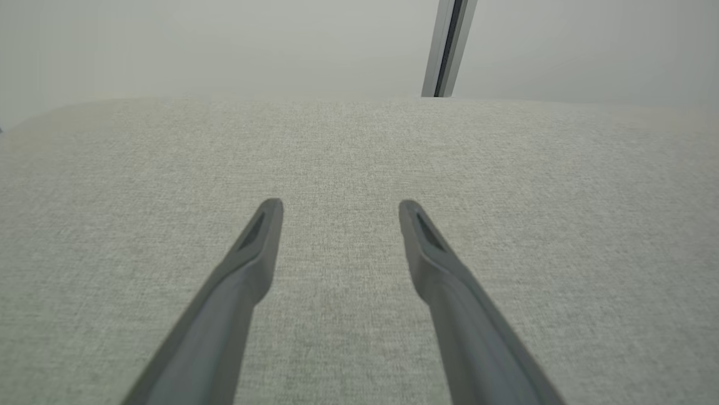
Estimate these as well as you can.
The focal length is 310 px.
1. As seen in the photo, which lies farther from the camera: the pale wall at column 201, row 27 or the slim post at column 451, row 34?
slim post
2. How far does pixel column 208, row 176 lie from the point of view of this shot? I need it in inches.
8.7
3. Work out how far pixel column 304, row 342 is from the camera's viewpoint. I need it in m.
0.137
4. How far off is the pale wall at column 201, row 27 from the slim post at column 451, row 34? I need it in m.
0.491
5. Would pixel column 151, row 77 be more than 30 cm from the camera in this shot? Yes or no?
yes
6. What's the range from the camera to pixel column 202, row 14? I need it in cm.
52.2
